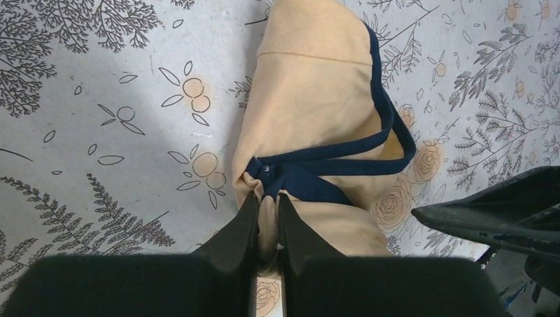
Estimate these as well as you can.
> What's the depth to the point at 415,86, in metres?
Depth: 0.201 metres.
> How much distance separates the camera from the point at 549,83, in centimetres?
Estimated at 27.2 centimetres.
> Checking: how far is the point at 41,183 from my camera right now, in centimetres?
Around 11.8 centimetres.
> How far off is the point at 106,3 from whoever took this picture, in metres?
Approximately 0.120 metres.
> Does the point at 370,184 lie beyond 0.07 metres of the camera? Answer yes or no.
Yes.
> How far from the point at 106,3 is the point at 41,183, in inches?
About 3.0 inches apart.
